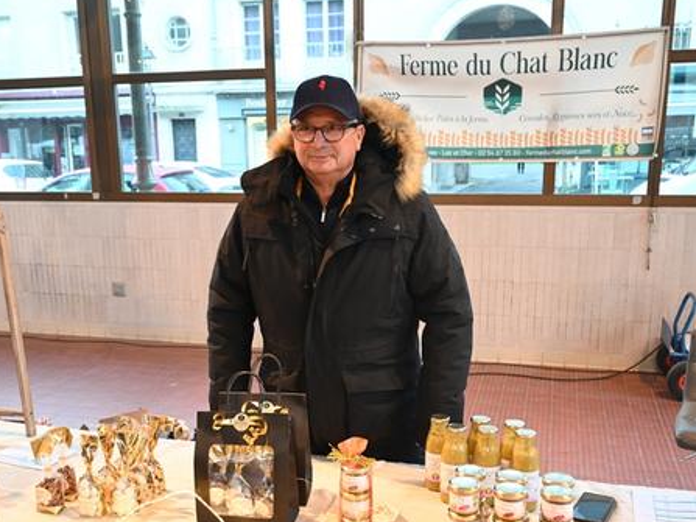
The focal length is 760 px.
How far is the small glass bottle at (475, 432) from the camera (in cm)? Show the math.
Endpoints: (489, 417), (469, 458)
Real span ≈ 9.7 cm
Span in the image = √((489 - 469)² + (458 - 417)²) = 46 px
Distance = focal length × real span / span in the image = 760 × 9.7 / 46 = 160.3 cm
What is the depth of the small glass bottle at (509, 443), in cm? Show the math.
Endpoints: (520, 418), (502, 467)
Real span ≈ 10.9 cm
Span in the image = √((520 - 502)² + (467 - 418)²) = 52 px
Distance = focal length × real span / span in the image = 760 × 10.9 / 52 = 159.3 cm
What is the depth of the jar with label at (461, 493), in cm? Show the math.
Endpoints: (464, 475), (464, 515)
Real span ≈ 7.3 cm
Span in the image = 515 - 475 = 40 px
Distance = focal length × real span / span in the image = 760 × 7.3 / 40 = 138.7 cm
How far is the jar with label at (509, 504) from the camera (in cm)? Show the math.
Endpoints: (509, 482), (509, 521)
Real span ≈ 7.1 cm
Span in the image = 521 - 482 = 39 px
Distance = focal length × real span / span in the image = 760 × 7.1 / 39 = 138.4 cm
